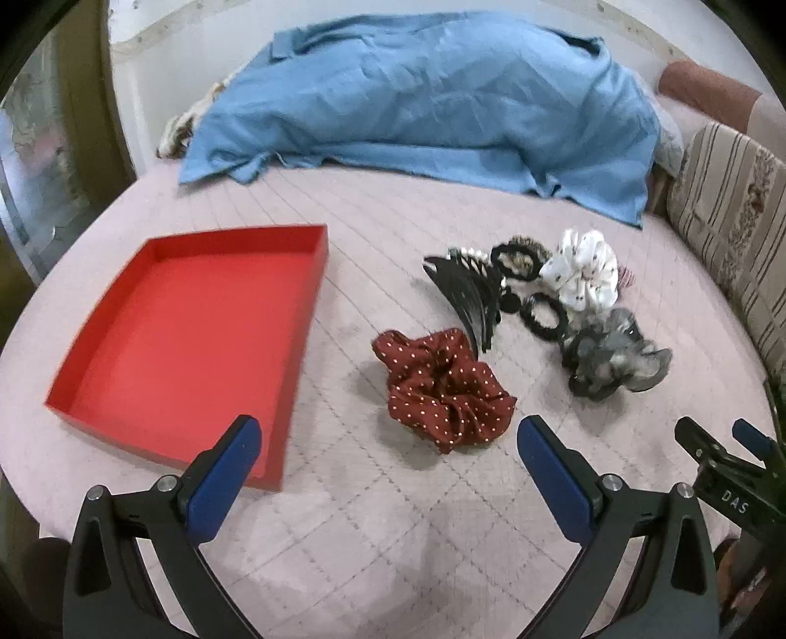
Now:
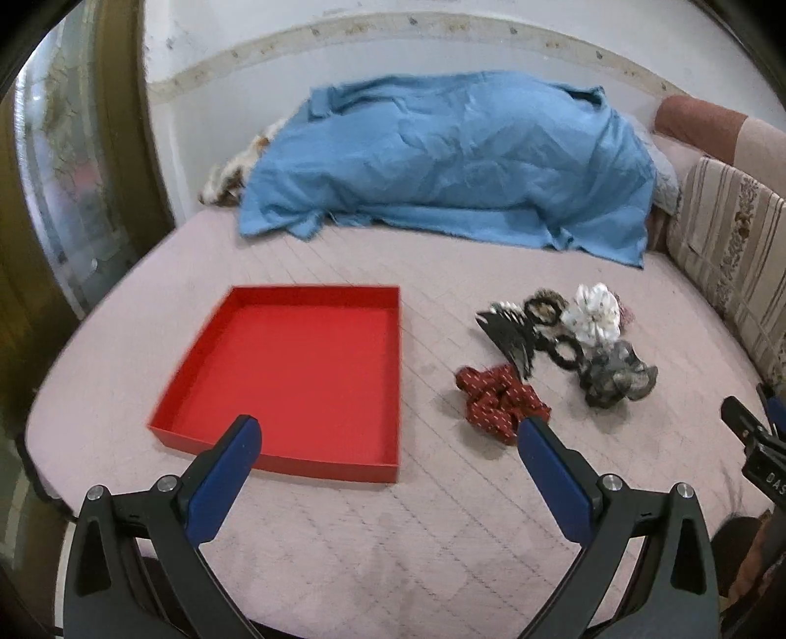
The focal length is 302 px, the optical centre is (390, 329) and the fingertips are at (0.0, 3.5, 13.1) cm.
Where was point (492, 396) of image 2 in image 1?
[426, 376]
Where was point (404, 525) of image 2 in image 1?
[284, 552]
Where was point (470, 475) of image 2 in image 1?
[385, 490]
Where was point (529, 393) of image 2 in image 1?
[483, 375]
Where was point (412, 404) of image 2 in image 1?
[317, 379]
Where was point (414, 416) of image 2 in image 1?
[317, 396]
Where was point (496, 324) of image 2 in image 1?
[447, 273]
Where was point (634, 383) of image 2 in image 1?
[640, 369]
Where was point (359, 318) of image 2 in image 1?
[277, 265]
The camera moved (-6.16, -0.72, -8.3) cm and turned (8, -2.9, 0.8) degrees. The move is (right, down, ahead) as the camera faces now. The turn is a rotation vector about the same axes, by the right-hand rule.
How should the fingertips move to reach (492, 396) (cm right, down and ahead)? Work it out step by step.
Match in image 1: (426, 376)
Lens distortion: too large to triangulate
Depth by eye ≈ 26.1 cm
Right of the camera ≈ 9.4 cm
Down from the camera ≈ 6.2 cm
Offset = (right, down, depth) - fingertips = (9.4, 6.2, 26.1) - (0.0, 3.5, 13.1) = (9.4, 2.7, 13.0) cm
Would closing now pinch that exact spot? no
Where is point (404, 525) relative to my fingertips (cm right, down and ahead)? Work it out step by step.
Match in image 1: (284, 552)
Lens distortion: too large to triangulate
Depth by eye ≈ 19.6 cm
Right of the camera ≈ 1.1 cm
Down from the camera ≈ 15.0 cm
Offset = (right, down, depth) - fingertips = (1.1, 15.0, 19.6) - (0.0, 3.5, 13.1) = (1.1, 11.5, 6.5) cm
Would closing now pinch that exact spot? no
